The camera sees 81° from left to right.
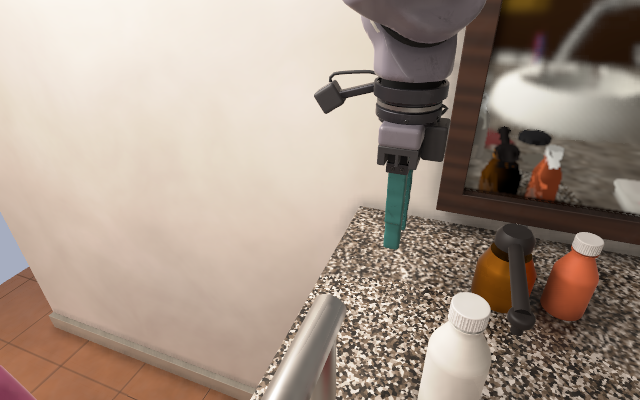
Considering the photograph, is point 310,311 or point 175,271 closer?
point 310,311

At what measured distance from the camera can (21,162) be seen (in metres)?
1.142

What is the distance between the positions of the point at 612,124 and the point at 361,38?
0.387 metres

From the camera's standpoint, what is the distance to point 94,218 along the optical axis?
3.753 ft

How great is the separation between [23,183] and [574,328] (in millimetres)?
1476

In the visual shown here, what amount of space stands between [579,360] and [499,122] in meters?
0.340

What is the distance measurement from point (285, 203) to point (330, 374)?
579 mm

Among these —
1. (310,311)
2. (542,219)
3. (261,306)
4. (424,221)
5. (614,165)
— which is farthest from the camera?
(261,306)

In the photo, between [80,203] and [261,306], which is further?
[80,203]

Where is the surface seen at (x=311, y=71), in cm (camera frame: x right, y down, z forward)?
(-1.5, -22.9, 66.9)

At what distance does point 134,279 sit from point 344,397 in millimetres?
1032

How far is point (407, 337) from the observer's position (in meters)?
0.486

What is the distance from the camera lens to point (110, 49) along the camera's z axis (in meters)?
0.810

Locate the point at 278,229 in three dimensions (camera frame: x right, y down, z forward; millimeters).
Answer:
(-98, 70, 885)

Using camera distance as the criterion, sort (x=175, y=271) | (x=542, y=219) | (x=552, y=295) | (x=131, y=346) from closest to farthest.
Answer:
(x=552, y=295) → (x=542, y=219) → (x=175, y=271) → (x=131, y=346)

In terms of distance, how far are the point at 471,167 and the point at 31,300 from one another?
2026 millimetres

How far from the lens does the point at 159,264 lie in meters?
1.135

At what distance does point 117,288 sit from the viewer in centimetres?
129.9

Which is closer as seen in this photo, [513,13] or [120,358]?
[513,13]

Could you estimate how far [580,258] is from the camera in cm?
46.9

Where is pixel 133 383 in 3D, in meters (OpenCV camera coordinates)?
(-0.687, 0.676, 1.382)

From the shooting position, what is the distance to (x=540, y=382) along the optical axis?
0.429 m

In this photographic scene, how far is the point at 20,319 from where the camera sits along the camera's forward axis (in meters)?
1.655
